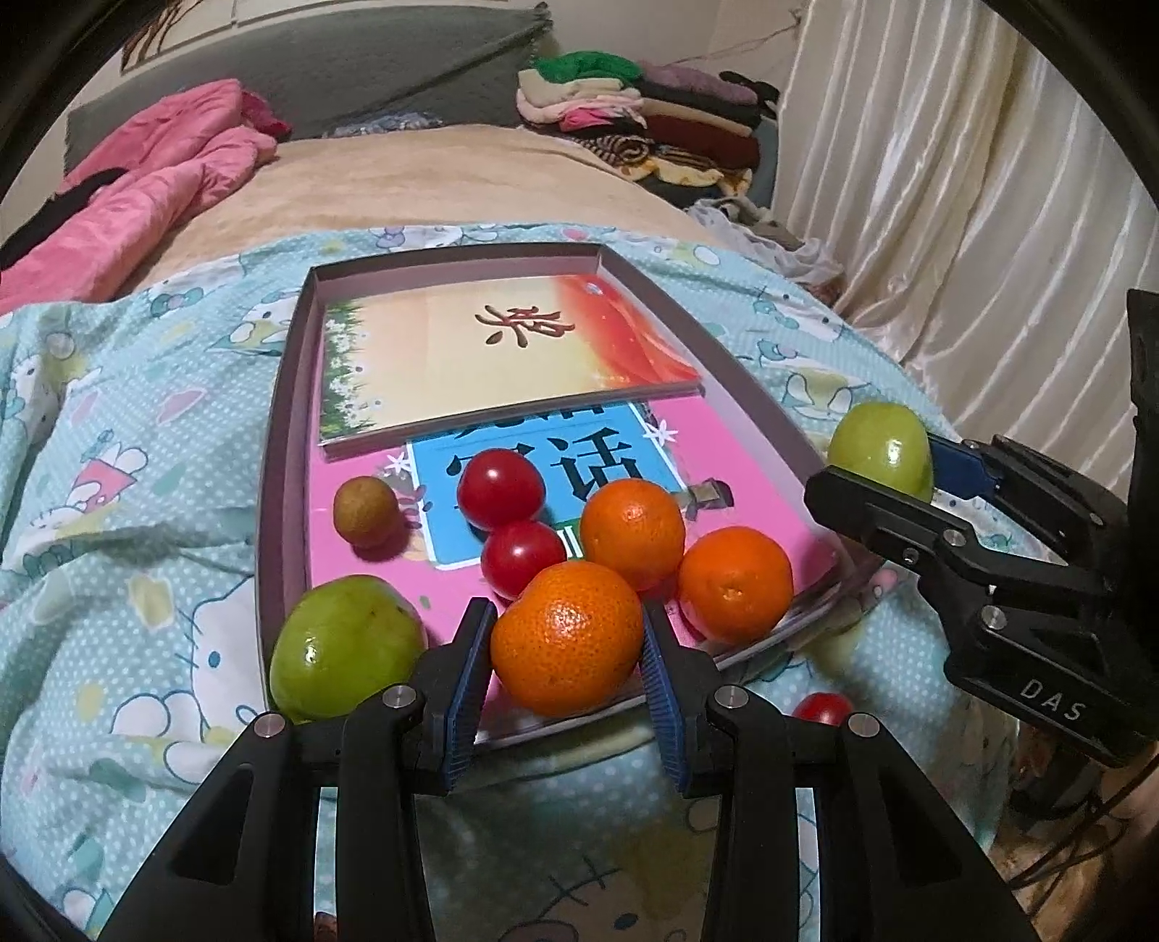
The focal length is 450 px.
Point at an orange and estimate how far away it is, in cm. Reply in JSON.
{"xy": [565, 645], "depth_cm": 9.6}
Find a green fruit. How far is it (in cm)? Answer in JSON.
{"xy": [879, 443], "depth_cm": 11.1}
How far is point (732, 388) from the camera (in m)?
0.229
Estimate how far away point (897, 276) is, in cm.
97.5
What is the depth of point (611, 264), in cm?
31.1
